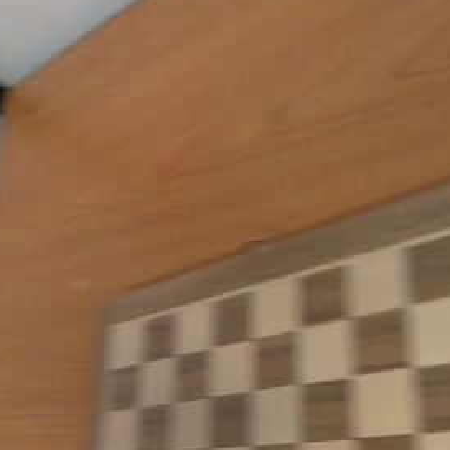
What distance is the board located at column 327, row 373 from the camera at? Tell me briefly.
The camera is 0.324 meters from the board located at column 327, row 373.
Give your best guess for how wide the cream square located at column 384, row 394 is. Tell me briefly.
I'd say 0.030 meters.
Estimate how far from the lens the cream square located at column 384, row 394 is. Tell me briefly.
The depth is 0.297 meters.
